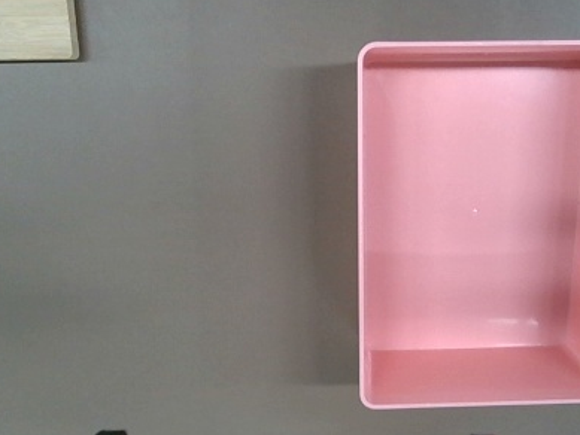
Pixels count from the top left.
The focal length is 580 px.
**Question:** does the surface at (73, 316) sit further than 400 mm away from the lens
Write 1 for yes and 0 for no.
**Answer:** 1

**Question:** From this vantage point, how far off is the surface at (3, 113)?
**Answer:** About 584 mm

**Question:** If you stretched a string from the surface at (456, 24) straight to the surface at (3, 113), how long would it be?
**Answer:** About 443 mm

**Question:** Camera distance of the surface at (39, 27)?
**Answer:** About 552 mm

